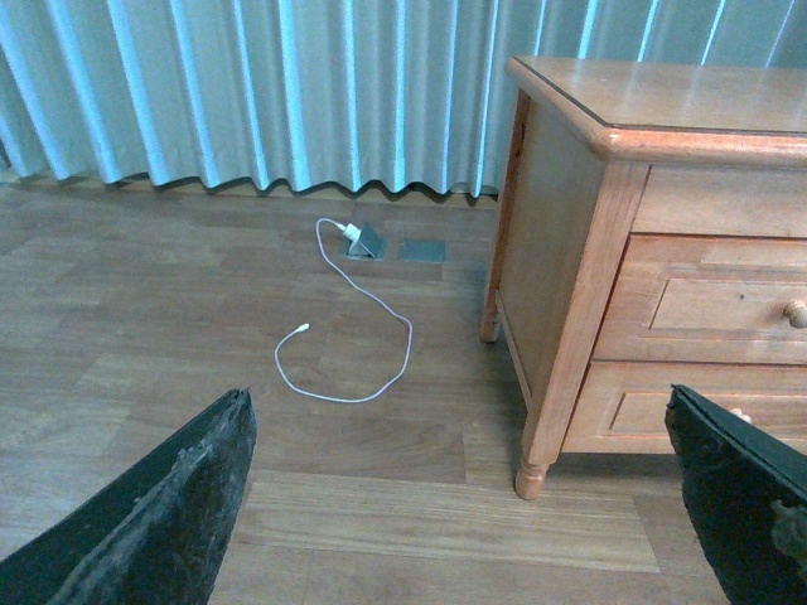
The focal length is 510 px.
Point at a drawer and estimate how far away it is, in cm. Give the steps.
Location: (694, 299)
Edge pixels: (612, 297), (791, 301)
Span in the image = √((791 - 612)² + (301 - 297)²) = 179 px
Real span ≈ 18.2 cm
Depth = focal length · real span / span in the image = 510 · 18.2 / 179 = 51.9 cm
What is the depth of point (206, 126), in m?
1.45
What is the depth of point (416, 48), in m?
1.36
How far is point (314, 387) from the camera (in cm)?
88.5
